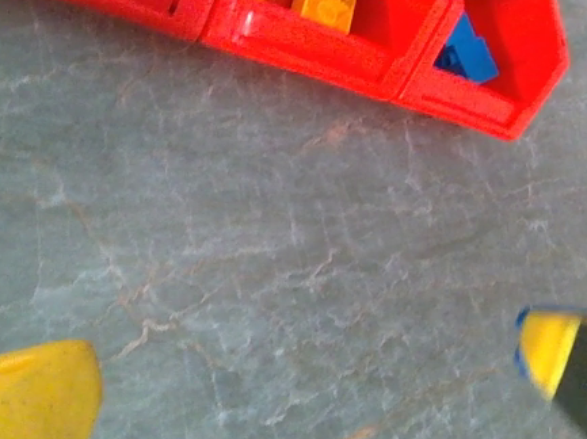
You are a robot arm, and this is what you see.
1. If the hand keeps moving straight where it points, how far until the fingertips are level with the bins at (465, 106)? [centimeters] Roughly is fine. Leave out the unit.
27
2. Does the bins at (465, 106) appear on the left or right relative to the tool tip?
right
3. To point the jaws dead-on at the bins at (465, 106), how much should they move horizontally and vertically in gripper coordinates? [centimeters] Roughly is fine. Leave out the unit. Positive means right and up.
7, -5
